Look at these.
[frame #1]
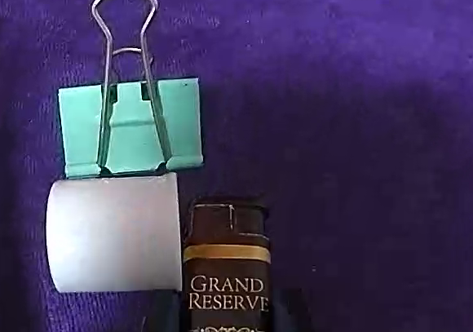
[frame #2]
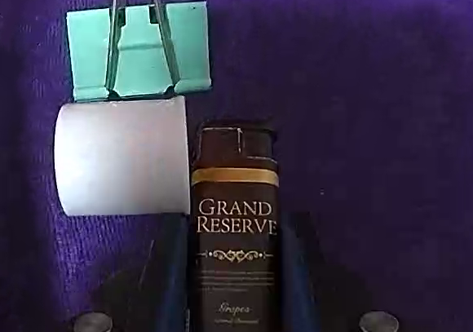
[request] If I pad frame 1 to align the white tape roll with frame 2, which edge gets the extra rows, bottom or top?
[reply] bottom
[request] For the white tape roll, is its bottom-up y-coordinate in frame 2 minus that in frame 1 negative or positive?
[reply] positive
